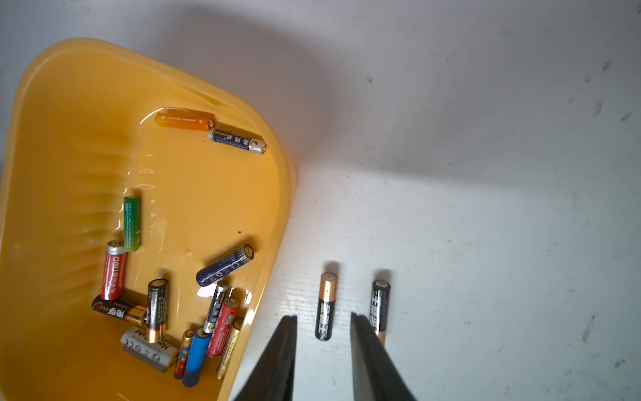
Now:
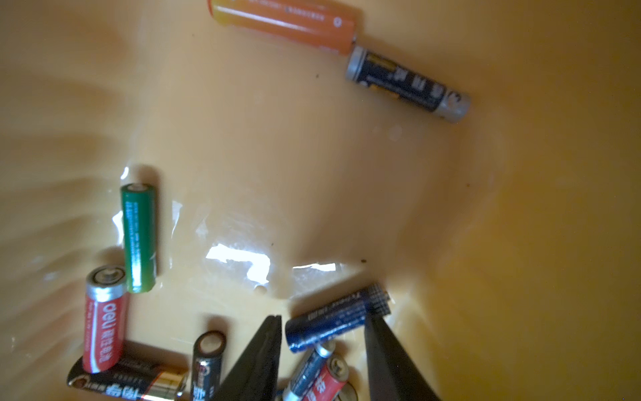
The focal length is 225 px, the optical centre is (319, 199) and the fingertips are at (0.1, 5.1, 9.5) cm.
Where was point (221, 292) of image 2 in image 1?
[169, 255]
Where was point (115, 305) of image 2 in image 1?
[119, 258]
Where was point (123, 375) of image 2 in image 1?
[118, 303]
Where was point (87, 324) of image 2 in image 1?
[105, 268]
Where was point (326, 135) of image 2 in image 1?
[209, 166]
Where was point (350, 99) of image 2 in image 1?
[216, 149]
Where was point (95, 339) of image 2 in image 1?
[108, 278]
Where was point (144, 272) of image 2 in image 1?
[132, 239]
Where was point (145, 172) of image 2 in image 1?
[135, 191]
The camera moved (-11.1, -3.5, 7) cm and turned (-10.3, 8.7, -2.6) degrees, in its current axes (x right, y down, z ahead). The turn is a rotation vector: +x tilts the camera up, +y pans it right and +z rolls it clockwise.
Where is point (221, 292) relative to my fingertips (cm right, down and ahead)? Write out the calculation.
In image 1: (169, 255)
Lens distortion: small
Corrected for the turn = (169, 255) rotated by (10.3, -8.7, 2.6) degrees = (117, 209)
Disparity in x = 117 − 221 = -104 px
Pixels from centre = 117 − 319 = -202 px
Depth = (focal length × move right − pixels from centre × move ahead) / disparity = (225 × (-11.1) − (-202) × 7) / (-104) = (-2497.5 − (-1414)) / (-104) = -1083.5 / (-104) = 10.4 cm
Right of the camera ≈ -4.6 cm
Down from the camera ≈ 4.1 cm
Offset = (right, down, depth) − fingertips = (-4.6, 4.1, 10.4) − (0.1, 5.1, 9.5) = (-4.7, -1.0, 0.9) cm
Between the fingers? maybe
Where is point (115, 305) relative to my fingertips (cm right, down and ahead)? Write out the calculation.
In image 1: (119, 258)
Lens distortion: small
Corrected for the turn = (119, 258) rotated by (10.3, -8.7, 2.6) degrees = (54, 211)
Disparity in y = 211 − 305 = -94 px
Pixels from centre = 211 − 199 = 12 px
Depth = (focal length × move down − pixels from centre × move ahead) / disparity = (225 × (-3.5) − 12 × 7) / (-94) = (-787.5 − 84) / (-94) = -871.5 / (-94) = 9.3 cm
Right of the camera ≈ -8.5 cm
Down from the camera ≈ 4.1 cm
Offset = (right, down, depth) − fingertips = (-8.5, 4.1, 9.3) − (0.1, 5.1, 9.5) = (-8.6, -1.0, -0.2) cm
Between the fingers? no
